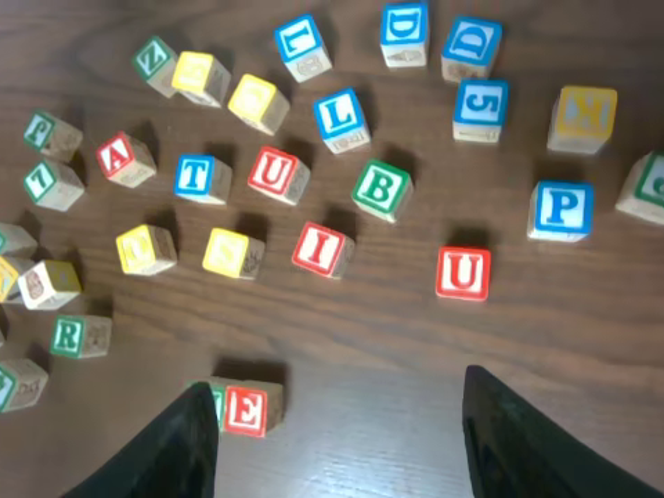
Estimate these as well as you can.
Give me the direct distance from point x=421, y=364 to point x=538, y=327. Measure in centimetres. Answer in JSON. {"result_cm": 7.9}
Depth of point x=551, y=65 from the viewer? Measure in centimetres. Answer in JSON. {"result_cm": 30.4}
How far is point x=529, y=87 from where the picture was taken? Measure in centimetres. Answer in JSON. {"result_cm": 30.6}
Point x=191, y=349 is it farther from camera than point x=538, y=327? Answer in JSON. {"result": true}
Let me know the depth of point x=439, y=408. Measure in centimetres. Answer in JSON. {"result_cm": 29.7}
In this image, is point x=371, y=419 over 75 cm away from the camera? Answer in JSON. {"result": false}
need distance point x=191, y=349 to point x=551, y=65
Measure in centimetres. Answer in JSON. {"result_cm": 33.2}
